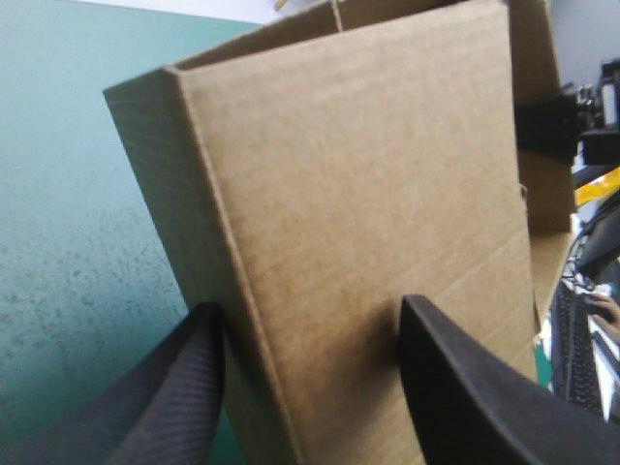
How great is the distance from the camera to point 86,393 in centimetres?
34.5

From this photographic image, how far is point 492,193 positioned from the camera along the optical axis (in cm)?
14.7

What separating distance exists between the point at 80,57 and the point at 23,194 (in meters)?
0.193

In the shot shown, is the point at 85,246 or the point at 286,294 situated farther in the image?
the point at 85,246

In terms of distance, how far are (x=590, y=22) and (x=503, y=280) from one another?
2.444 metres

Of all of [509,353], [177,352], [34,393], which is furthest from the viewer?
[34,393]

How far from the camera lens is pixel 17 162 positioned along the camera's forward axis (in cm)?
41.0

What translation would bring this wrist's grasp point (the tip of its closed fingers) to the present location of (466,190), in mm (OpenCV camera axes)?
(45, -37, 19)

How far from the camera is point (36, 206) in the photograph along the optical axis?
398 millimetres

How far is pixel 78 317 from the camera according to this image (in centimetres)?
37.1

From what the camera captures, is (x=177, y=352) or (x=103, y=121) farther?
(x=103, y=121)

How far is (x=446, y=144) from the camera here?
130 millimetres

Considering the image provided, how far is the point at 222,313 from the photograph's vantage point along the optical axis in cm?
11.4

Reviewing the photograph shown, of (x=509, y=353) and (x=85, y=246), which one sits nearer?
(x=509, y=353)

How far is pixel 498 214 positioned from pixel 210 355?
0.098 metres

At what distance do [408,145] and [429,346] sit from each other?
50 mm

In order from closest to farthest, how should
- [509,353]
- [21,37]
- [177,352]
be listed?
[177,352] → [509,353] → [21,37]

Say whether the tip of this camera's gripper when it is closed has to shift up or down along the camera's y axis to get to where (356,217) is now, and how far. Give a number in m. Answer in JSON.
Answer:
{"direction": "up", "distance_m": 0.029}

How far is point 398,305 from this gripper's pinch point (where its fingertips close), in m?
0.024

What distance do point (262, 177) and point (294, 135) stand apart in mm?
11

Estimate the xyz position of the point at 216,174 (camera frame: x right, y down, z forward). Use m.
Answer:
(-0.016, -0.006, 0.087)

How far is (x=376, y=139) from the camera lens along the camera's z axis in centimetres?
11.2

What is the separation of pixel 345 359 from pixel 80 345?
31.1 centimetres

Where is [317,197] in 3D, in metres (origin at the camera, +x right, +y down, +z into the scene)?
(0.002, -0.002, 0.103)

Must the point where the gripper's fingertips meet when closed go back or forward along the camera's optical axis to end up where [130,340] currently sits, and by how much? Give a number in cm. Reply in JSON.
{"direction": "forward", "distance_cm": 26.6}

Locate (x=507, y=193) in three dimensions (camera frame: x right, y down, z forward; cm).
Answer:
(6.3, -0.5, 15.2)

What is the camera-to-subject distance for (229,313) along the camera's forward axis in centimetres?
11.0
